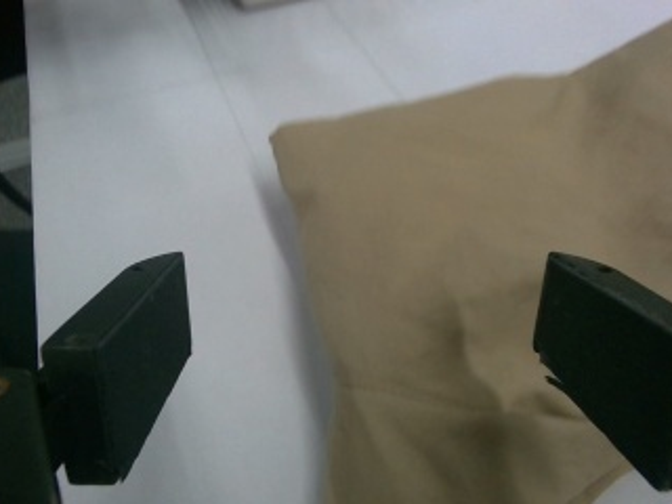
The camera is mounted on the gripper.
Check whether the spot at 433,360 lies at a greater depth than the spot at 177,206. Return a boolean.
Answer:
false
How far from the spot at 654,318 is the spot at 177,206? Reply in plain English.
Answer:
19.3 cm or so.
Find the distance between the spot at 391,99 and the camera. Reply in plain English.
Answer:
Close to 26.0 cm.
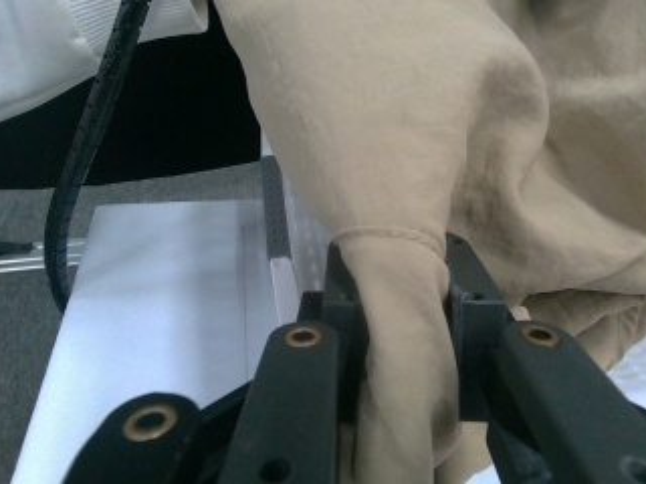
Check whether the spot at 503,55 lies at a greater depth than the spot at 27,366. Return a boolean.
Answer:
false
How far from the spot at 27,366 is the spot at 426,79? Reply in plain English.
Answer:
110.1 cm or so.
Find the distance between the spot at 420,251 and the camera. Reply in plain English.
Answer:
Close to 8.3 cm.
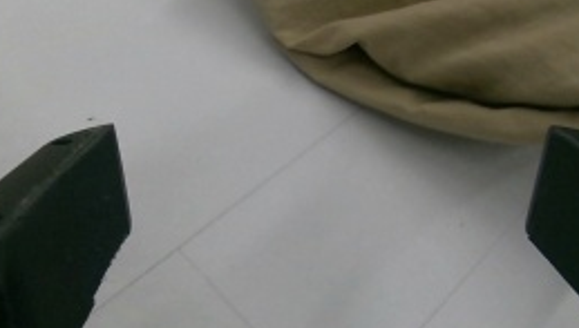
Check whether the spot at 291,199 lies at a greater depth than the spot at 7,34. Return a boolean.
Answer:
false
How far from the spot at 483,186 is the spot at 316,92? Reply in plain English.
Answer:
9.6 cm or so.
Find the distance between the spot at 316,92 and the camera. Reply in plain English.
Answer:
Close to 25.7 cm.
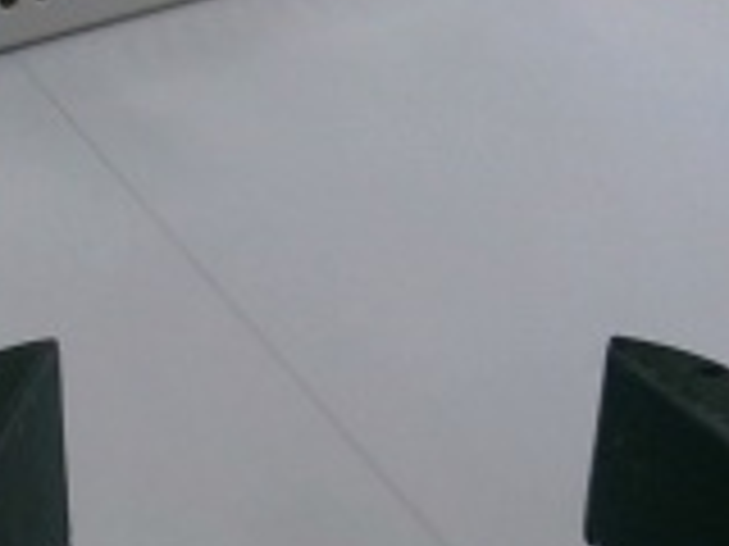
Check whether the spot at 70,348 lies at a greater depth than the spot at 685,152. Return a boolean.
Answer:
false
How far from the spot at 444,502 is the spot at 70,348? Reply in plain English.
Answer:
11.4 cm or so.
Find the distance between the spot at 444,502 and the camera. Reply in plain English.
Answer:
Close to 24.5 cm.
